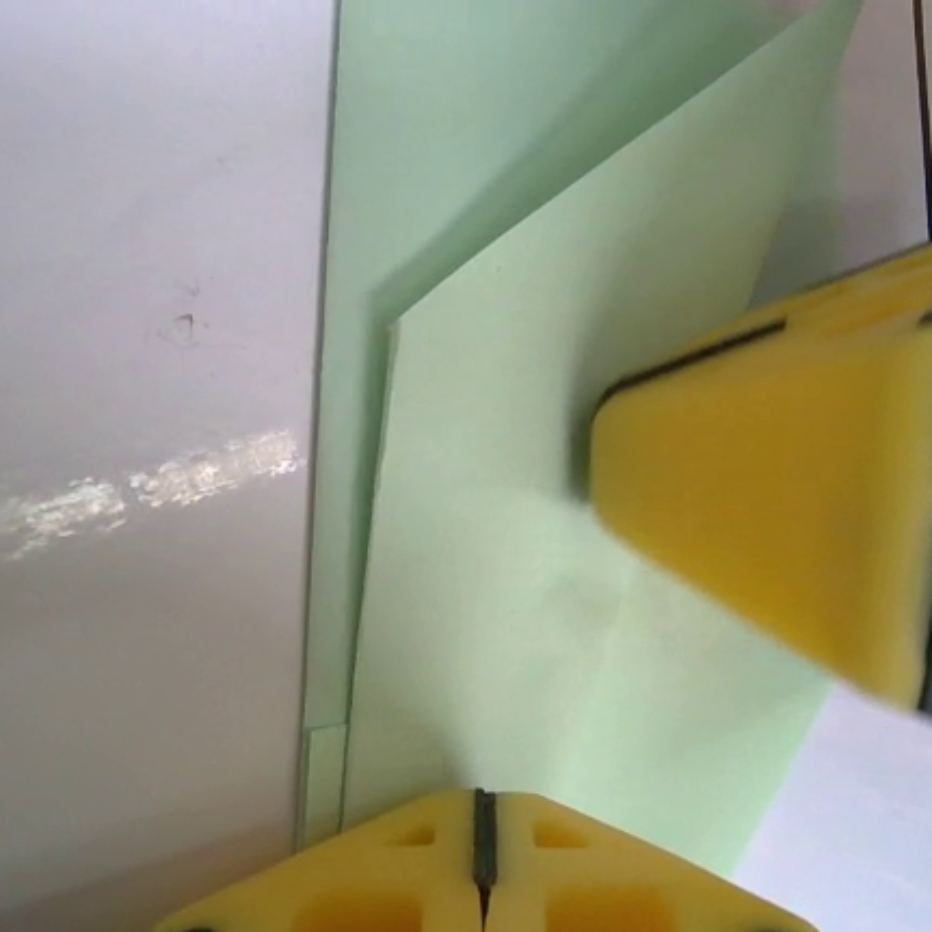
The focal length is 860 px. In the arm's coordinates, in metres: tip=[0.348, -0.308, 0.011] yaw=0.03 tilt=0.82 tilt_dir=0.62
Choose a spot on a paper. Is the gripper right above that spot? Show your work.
Paper: pixel (530, 658)
Where the gripper would land: (460, 824)
Error right in the picture ≈ 0.011 m
Error up in the picture ≈ 0.018 m
Picture right, in the arm's axes = (cos(yaw), sin(yaw)) = (cos(0.03), sin(0.03)) = (1.000, 0.030)
Picture up, in the arm's axes = (-sin(yaw), cos(yaw)) = (-0.030, 1.000)
Move = error right × picture right + error up × picture up = 0.011 × (1.000, 0.030) + 0.018 × (-0.030, 1.000) = (0.010, 0.018) m
New position = tip + move = (0.348, -0.308) + (0.010, 0.018) = (0.358, -0.290) m
Length of the move = √(0.010² + 0.018²) = 0.021 m
Lined up (within 0.02 m)? 0.021 ≥ 0.02, so no
